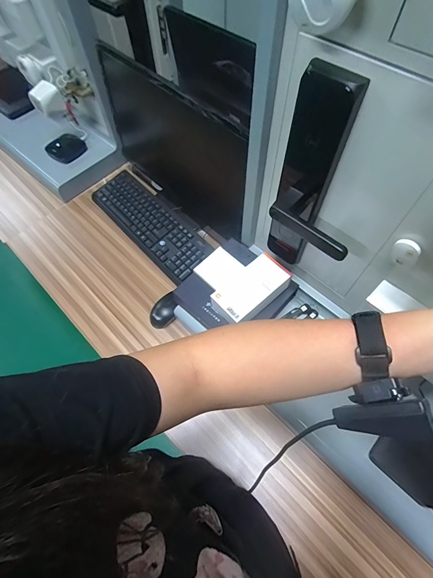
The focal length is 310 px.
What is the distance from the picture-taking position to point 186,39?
0.876 m

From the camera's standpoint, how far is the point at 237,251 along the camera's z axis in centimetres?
72.0

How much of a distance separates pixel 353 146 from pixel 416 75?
11.2cm

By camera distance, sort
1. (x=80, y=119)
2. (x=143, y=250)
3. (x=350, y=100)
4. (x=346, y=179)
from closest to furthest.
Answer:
(x=350, y=100) → (x=346, y=179) → (x=143, y=250) → (x=80, y=119)

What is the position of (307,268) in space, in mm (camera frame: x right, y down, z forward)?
(202, -45, 681)

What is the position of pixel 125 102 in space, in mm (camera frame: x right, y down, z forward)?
(-275, -563, 924)

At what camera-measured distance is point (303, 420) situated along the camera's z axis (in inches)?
25.33

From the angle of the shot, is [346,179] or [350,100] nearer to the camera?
[350,100]

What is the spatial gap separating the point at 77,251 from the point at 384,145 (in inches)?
32.87

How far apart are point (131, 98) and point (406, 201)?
0.865 m

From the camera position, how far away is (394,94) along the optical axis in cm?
34.3

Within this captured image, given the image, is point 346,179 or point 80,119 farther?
point 80,119

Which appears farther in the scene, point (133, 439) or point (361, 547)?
point (361, 547)

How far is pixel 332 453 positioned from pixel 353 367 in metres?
0.451

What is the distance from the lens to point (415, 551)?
1.681 feet

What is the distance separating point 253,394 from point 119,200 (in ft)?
2.747

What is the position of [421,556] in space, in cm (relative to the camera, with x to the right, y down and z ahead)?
(34.0, 44.4, 50.7)

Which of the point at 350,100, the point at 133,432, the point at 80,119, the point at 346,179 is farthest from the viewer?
the point at 80,119

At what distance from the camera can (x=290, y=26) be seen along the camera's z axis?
371 mm

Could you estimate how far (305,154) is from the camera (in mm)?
449

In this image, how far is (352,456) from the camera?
0.596 meters

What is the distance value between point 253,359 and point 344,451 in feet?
1.574

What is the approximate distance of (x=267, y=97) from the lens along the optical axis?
447mm
